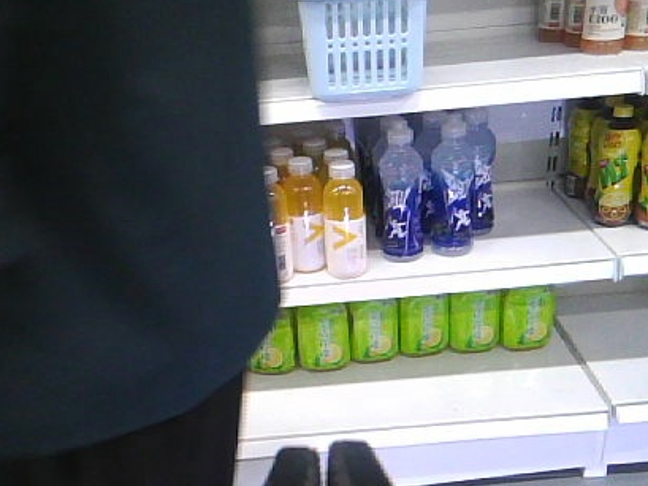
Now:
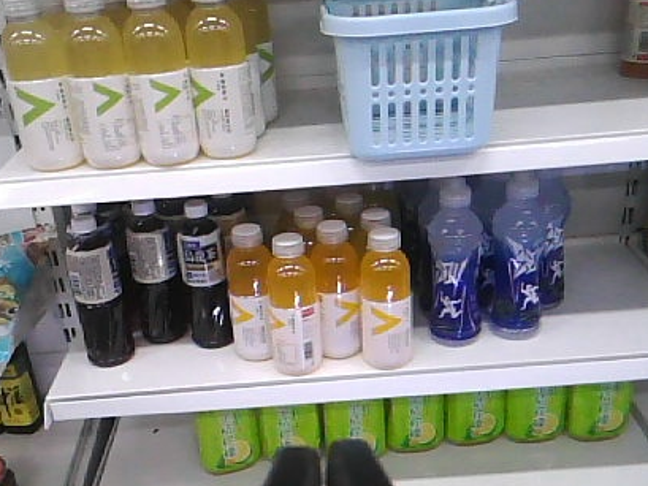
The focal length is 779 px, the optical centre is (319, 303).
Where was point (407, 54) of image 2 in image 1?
[354, 13]
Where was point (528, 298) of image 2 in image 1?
[460, 221]
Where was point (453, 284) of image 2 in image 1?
[400, 209]
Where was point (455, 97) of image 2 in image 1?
[392, 48]
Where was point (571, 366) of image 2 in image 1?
[494, 273]
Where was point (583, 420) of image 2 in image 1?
[514, 331]
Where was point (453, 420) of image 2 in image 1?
[406, 333]
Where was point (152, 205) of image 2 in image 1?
hidden
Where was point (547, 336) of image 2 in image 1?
[477, 253]
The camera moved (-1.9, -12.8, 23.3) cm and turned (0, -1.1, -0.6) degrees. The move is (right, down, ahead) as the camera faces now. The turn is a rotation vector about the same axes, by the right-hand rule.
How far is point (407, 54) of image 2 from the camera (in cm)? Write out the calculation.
In image 1: (354, 13)
Lens distortion: small
With the camera's turn undone = (354, 13) rotated by (0, 1.1, 0.6) degrees = (372, 13)
Shift in y = 13 − 54 = -41 px
Pixels from centre = 13 − 303 = -290 px
Depth = (focal length × move down − pixels from centre × move ahead) ÷ shift = (779 × (-12.8) − (-290) × 23.3) ÷ (-41) = (-9971.2 − (-6757)) ÷ (-41) = -3214.2 ÷ (-41) = 78.4 cm
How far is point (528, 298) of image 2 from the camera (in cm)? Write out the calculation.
In image 1: (460, 221)
Lens distortion: small
With the camera's turn undone = (460, 221) rotated by (0, 1.1, 0.6) degrees = (476, 222)
Shift in y = 222 − 298 = -76 px
Pixels from centre = 222 − 303 = -81 px
Depth = (focal length × move down − pixels from centre × move ahead) ÷ shift = (779 × (-12.8) − (-81) × 23.3) ÷ (-76) = (-9971.2 − (-1887.3)) ÷ (-76) = -8083.9 ÷ (-76) = 106.4 cm
